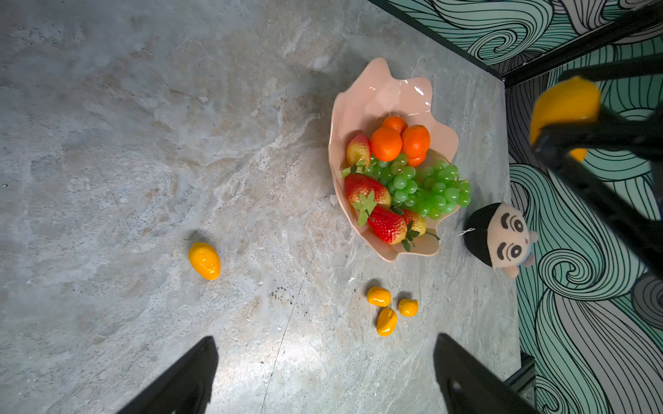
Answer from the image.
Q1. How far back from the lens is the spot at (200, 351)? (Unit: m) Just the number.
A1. 0.082

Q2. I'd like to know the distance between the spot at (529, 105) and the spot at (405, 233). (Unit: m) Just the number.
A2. 0.616

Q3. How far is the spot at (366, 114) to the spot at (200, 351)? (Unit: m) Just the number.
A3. 0.328

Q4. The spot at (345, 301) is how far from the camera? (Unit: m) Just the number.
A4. 0.330

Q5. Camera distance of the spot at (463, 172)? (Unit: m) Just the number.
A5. 0.499

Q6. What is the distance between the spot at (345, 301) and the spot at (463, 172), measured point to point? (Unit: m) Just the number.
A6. 0.374

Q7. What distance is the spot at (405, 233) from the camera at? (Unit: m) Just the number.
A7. 0.307

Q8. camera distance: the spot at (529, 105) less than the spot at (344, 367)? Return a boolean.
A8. False

